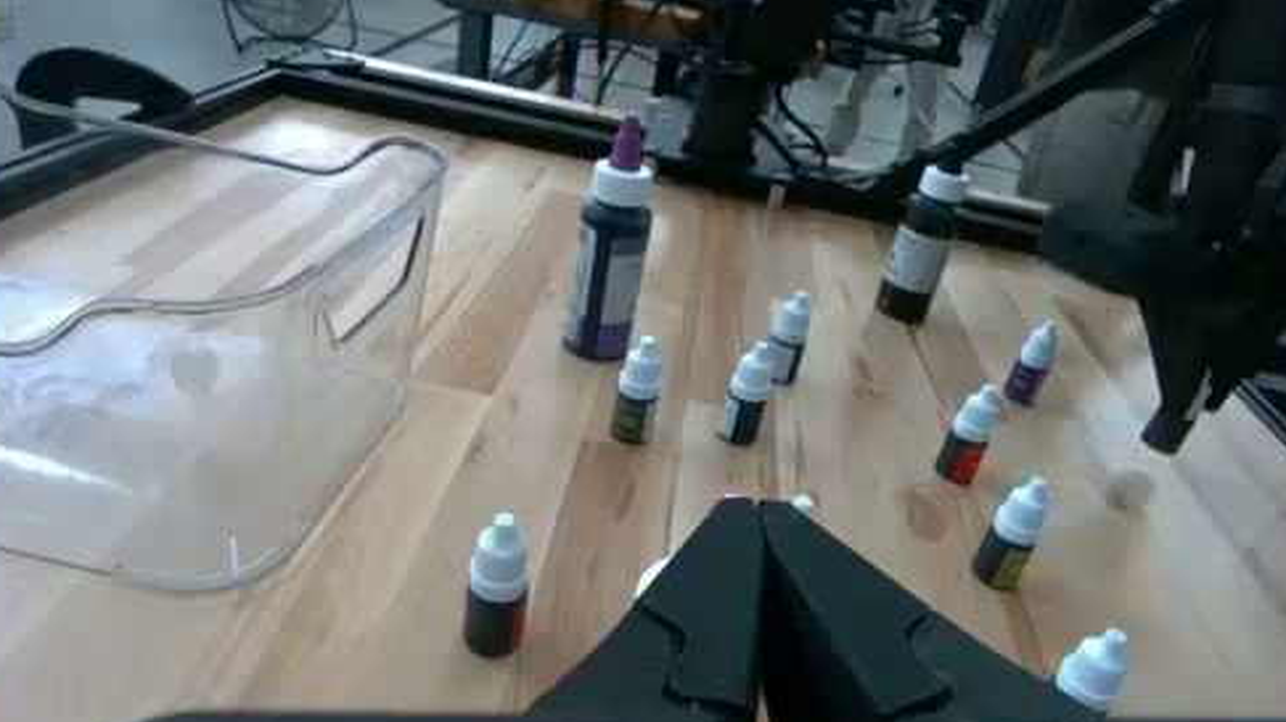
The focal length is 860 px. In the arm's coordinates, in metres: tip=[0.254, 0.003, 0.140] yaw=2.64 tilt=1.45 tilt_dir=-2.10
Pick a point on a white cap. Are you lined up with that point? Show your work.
White cap: at (504, 556)
Going straight down, the gripper lands: below the image
Offset right in the image ≈ -0.048 m
Offset up in the image ≈ 0.112 m
Image right, in the arm's axes = (cos(yaw), sin(yaw)) = (cos(2.64), sin(2.64)) = (-0.877, 0.481)
Image up, in the arm's axes = (-sin(yaw), cos(yaw)) = (-0.481, -0.877)
Move = offset right × image right + offset up × image up = -0.048 × (-0.877, 0.481) + 0.112 × (-0.481, -0.877) = (-0.012, -0.121) m
Goal = tip + move = (0.254, 0.003) + (-0.012, -0.121) = (0.242, -0.118) m
Length of the move = √((-0.012)² + (-0.121)²) = 0.122 m
Lined up (within 0.02 m)? 0.122 ≥ 0.02, so no
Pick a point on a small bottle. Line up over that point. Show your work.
Small bottle: at (1009, 543)
Going straight down, the gripper lands: below the image
Offset right in the image ≈ 0.135 m
Offset up in the image ≈ 0.180 m
Image right, in the arm's axes = (cos(yaw), sin(yaw)) = (cos(2.64), sin(2.64)) = (-0.877, 0.481)
Image up, in the arm's axes = (-sin(yaw), cos(yaw)) = (-0.481, -0.877)
Move = offset right × image right + offset up × image up = 0.135 × (-0.877, 0.481) + 0.180 × (-0.481, -0.877) = (-0.205, -0.093) m
Goal = tip + move = (0.254, 0.003) + (-0.205, -0.093) = (0.049, -0.090) m
Length of the move = √((-0.205)² + (-0.093)²) = 0.225 m
Lined up before the move (within 0.02 m)? 0.225 ≥ 0.02, so no
